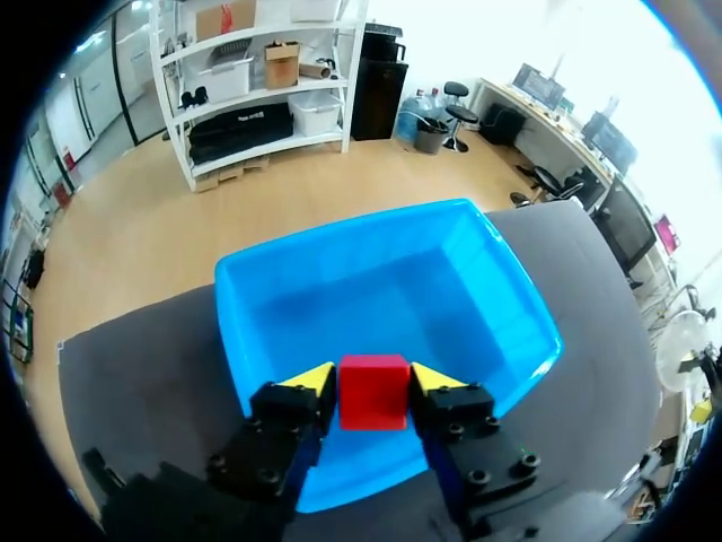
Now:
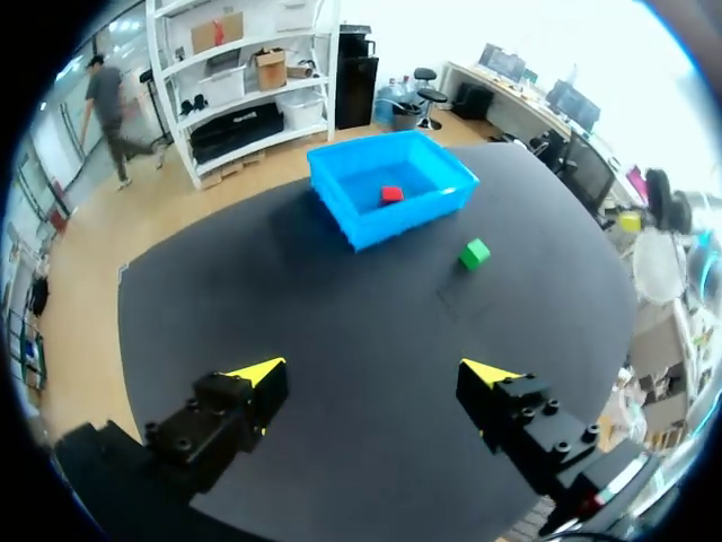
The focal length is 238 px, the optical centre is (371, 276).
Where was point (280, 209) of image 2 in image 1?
[201, 342]
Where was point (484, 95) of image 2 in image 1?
[515, 119]
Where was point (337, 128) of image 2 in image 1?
[353, 139]
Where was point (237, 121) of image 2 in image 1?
[242, 120]
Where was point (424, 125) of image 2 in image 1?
[449, 146]
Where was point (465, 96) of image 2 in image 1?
[495, 118]
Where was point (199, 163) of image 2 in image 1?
[195, 163]
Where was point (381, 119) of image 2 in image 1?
[404, 134]
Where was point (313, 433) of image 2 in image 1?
out of view
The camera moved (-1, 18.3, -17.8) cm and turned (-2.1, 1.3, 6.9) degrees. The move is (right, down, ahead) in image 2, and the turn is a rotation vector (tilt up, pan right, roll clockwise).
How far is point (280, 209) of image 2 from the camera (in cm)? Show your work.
Same point in image 1: (201, 342)
Lens distortion: too large to triangulate
Estimated depth ≈ 35.3 cm
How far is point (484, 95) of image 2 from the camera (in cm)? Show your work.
Same point in image 1: (515, 119)
Lens distortion: too large to triangulate
Estimated depth ≈ 196.2 cm
